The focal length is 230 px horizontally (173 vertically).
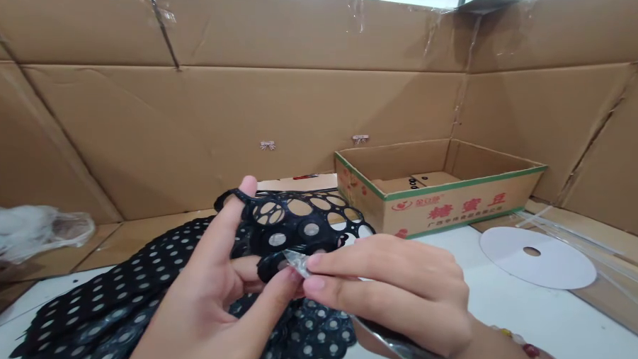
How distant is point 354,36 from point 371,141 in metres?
0.329

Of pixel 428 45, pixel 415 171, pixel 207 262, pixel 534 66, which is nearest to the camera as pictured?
pixel 207 262

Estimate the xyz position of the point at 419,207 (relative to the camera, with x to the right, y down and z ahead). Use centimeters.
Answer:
(19.2, 7.0, 41.8)

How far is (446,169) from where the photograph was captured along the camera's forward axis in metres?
0.734

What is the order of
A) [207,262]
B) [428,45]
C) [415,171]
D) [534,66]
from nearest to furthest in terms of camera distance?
[207,262] < [534,66] < [428,45] < [415,171]

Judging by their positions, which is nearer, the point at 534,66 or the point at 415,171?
the point at 534,66

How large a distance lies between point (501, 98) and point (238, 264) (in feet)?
2.281

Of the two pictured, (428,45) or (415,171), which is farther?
(415,171)

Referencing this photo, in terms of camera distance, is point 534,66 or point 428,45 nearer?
point 534,66

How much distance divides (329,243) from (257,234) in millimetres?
49

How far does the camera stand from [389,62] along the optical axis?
0.502 m

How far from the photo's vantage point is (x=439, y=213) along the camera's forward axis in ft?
1.460

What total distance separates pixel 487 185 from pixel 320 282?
45.8 cm

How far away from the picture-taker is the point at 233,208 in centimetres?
14.5

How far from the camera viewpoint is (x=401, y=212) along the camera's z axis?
0.416 meters

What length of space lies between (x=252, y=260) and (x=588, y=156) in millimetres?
617

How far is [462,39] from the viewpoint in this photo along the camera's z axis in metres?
0.505

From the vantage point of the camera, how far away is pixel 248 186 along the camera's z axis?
156 mm

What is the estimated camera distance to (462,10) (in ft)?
1.495

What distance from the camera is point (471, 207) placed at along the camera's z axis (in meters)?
0.459

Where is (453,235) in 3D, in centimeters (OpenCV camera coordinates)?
(30.0, 16.7, 48.7)

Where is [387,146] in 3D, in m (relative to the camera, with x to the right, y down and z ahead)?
(0.203, -0.131, 0.643)

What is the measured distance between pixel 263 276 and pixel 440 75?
69.8 centimetres
